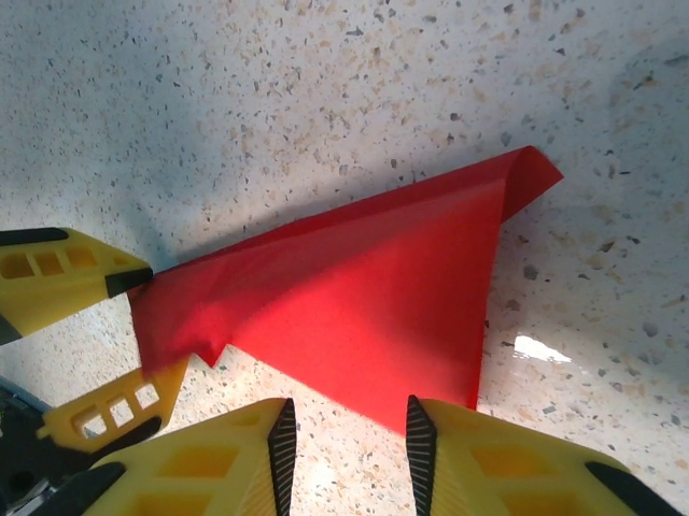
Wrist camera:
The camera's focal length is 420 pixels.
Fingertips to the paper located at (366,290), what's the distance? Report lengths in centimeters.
4.5cm away.
